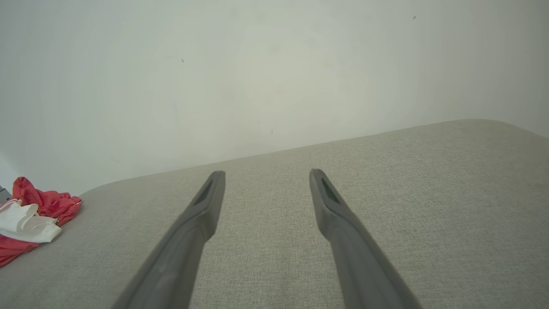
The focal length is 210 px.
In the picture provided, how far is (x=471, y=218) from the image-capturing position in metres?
0.210

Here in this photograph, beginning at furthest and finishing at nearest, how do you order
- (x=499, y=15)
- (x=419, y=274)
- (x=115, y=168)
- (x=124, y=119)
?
(x=115, y=168)
(x=124, y=119)
(x=499, y=15)
(x=419, y=274)

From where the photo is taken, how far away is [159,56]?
0.563 m

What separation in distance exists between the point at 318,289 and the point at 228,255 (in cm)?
11.1

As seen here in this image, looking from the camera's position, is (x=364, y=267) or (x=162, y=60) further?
(x=162, y=60)

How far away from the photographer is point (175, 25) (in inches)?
20.62

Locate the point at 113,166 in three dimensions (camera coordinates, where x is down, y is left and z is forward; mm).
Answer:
(-20, 604, 754)

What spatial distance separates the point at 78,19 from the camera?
53.6cm

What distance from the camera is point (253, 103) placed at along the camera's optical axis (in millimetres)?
597

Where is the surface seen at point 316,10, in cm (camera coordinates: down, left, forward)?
(-37.6, -9.1, 48.1)

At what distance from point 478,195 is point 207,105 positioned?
0.619 metres

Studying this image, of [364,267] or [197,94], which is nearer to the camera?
[364,267]

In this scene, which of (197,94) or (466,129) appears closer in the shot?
(466,129)

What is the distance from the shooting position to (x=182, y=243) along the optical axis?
7.1 centimetres

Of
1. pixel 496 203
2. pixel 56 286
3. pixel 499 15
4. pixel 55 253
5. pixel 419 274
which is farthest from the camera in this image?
pixel 499 15

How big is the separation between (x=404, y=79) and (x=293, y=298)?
1.893 ft

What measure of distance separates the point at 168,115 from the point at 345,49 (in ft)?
1.752

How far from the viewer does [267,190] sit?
13.38 inches

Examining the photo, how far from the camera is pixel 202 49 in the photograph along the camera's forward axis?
21.43 inches

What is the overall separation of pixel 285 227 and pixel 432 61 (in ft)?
1.829

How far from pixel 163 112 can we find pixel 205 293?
0.594 meters

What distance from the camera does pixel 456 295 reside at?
0.160m

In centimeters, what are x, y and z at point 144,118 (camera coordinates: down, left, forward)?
(-16.9, 42.0, 65.5)
